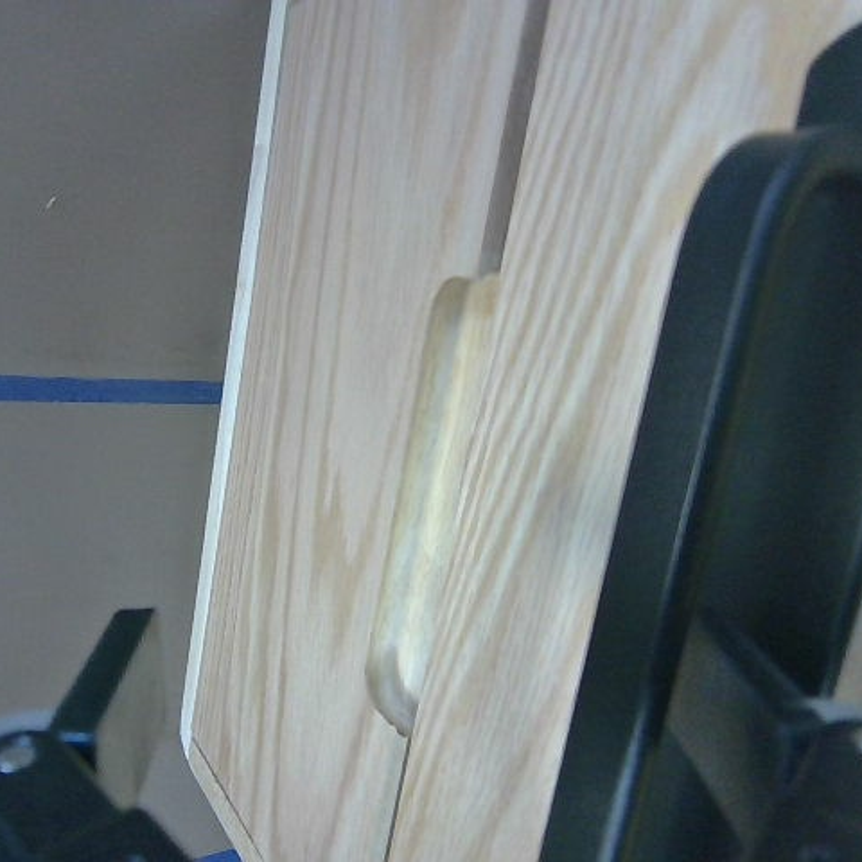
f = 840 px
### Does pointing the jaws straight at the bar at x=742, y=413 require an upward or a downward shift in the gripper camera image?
up

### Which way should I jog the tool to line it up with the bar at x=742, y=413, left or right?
right

